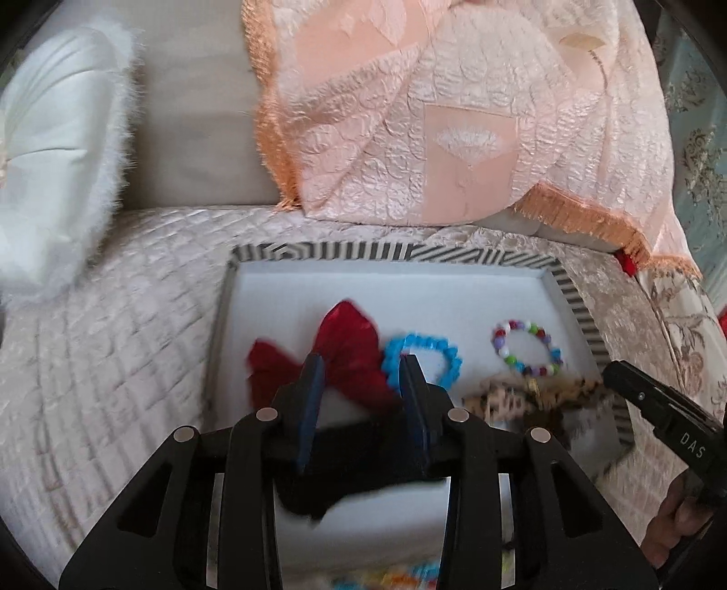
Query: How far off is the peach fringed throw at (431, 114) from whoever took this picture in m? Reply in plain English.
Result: Looks like 0.233m.
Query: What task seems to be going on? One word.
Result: Sorting
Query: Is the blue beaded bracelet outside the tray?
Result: No, it's inside.
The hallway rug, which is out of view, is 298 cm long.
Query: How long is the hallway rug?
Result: The hallway rug is 298 cm long.
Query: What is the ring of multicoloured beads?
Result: It is a beaded bracelet.
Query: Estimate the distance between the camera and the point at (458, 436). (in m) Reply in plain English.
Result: Maybe 0.070m.
